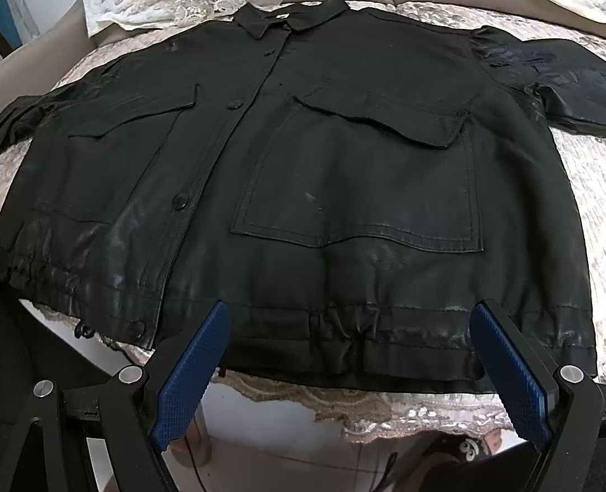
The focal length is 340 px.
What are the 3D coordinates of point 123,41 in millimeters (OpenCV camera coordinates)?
(-417, -430, 582)

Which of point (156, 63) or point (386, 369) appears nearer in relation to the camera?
point (386, 369)

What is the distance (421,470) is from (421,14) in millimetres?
711

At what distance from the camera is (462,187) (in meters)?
0.218

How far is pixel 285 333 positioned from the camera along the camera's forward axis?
0.191 m

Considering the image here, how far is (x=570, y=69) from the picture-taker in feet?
0.855

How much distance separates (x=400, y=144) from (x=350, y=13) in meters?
0.330

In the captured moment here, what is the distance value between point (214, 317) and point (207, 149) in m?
0.212

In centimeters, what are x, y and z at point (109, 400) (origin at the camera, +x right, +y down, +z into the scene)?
(-4.7, 3.7, 6.6)

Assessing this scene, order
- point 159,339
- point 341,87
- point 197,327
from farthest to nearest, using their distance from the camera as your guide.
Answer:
point 341,87
point 159,339
point 197,327

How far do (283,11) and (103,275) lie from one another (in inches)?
19.18

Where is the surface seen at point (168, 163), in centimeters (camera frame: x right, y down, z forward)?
(-11.9, -6.8, 27.6)

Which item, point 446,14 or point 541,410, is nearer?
point 541,410

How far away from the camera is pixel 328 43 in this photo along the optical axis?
15.13 inches

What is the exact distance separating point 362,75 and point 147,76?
29.8 cm

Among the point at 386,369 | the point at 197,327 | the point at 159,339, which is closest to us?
the point at 197,327

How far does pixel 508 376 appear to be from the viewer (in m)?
0.077

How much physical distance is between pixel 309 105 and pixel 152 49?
0.347 m

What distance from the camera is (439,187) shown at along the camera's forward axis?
0.221 metres

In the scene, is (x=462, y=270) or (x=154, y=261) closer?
(x=462, y=270)

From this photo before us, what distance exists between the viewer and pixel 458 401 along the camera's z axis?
6.45 inches

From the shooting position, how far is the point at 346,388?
0.593ft

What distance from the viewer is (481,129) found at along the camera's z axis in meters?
0.248
